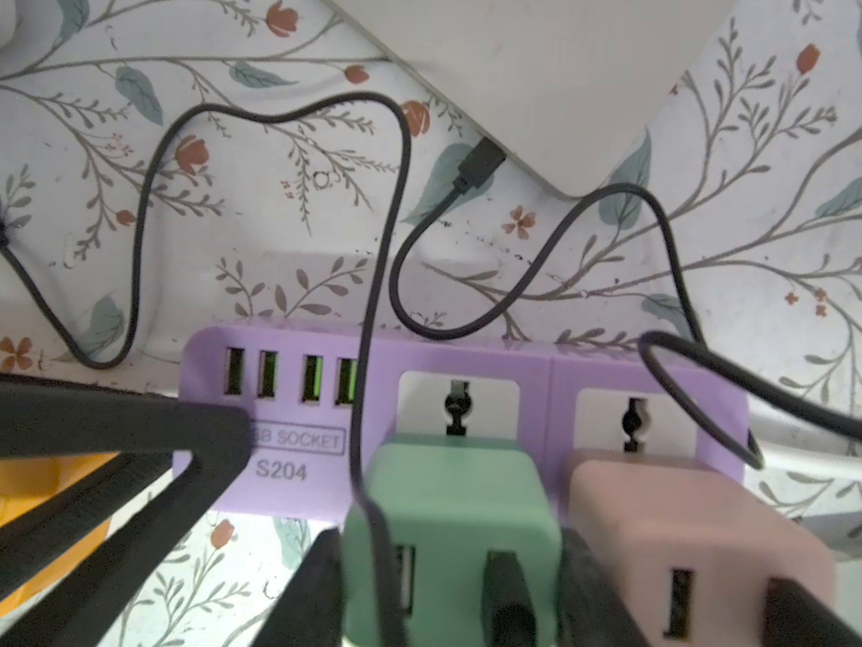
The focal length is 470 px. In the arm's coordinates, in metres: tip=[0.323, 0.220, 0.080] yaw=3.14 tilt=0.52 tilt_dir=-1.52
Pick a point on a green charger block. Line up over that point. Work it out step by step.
Green charger block: at (462, 498)
Spot straight below the gripper: (451, 561)
Offset right in the image ≈ 0.002 m
Offset up in the image ≈ 0.014 m
Image right, in the arm's axes = (cos(yaw), sin(yaw)) = (cos(3.14), sin(3.14)) = (-1.000, 0.002)
Image up, in the arm's axes = (-sin(yaw), cos(yaw)) = (-0.002, -1.000)
Move = offset right · image right + offset up · image up = 0.002 · (-1.000, 0.002) + 0.014 · (-0.002, -1.000) = (-0.002, -0.014) m
New position = tip + move = (0.323, 0.220) + (-0.002, -0.014) = (0.321, 0.206) m
Distance to move = √((-0.002)² + (-0.014)²) = 0.014 m
Lined up before moving (within 0.02 m)? 0.014 < 0.02, so yes
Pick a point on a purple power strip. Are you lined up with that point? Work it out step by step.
Purple power strip: at (294, 481)
Spot straight below the gripper: (451, 561)
Offset right in the image ≈ -0.044 m
Offset up in the image ≈ 0.004 m
Image right, in the arm's axes = (cos(yaw), sin(yaw)) = (cos(3.14), sin(3.14)) = (-1.000, 0.002)
Image up, in the arm's axes = (-sin(yaw), cos(yaw)) = (-0.002, -1.000)
Move = offset right · image right + offset up · image up = -0.044 · (-1.000, 0.002) + 0.004 · (-0.002, -1.000) = (0.044, -0.004) m
New position = tip + move = (0.323, 0.220) + (0.044, -0.004) = (0.367, 0.216) m
Distance to move = √(0.044² + (-0.004)²) = 0.044 m
Lined up (within 0.02 m)? 0.044 ≥ 0.02, so no
